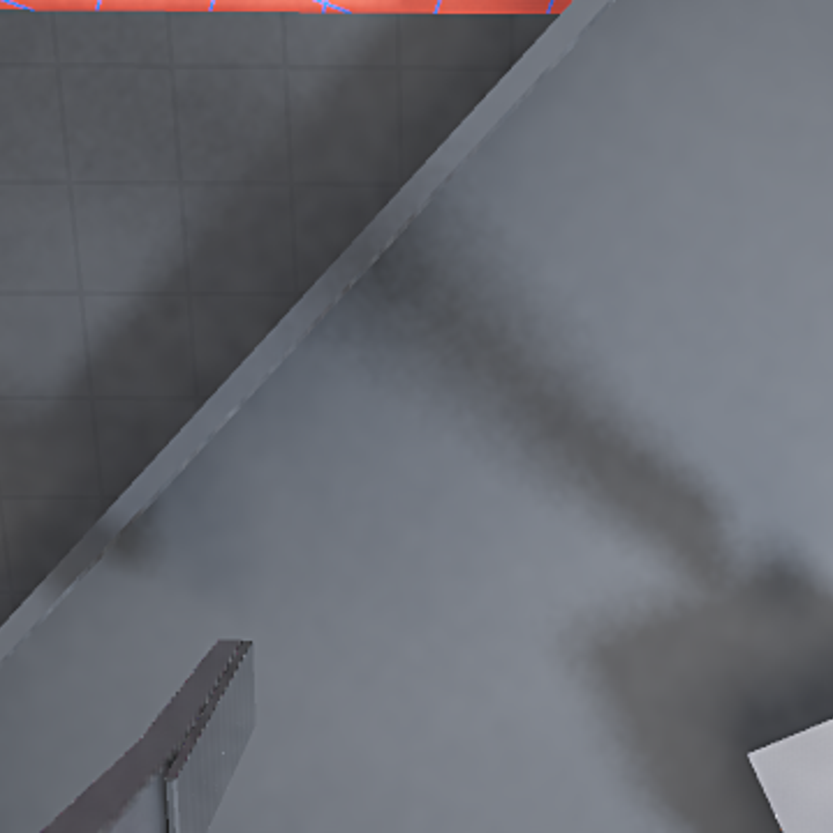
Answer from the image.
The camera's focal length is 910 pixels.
[request] How far in front of the end effector tip, along its axis, is the tray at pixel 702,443? Answer in a sentence.
[reply] The approach-axis offset between the TCP and the tray is 25 mm.
[request] In gripper-forward terms, how far away is the spot at pixel 84,720 from the tips? Answer in a sentence.
[reply] The approach-axis offset between the TCP and the spot at pixel 84,720 is 27 mm.
[request] Robot: what's my move to the spot at pixel 413,491 in my own frame, on all axes? Answer in a sentence.
[reply] Reaching the spot at pixel 413,491 means the fingers travel 25 mm to the left, 25 mm up and 26 mm forward.
[request] Is the robot's tool lined up with the tray, allowing 21 mm of error?
[reply] Nope
[request] If the end effector travels 51 mm straight along where it's pointed, does it stop short of the spot at pixel 406,241?
[reply] Nope
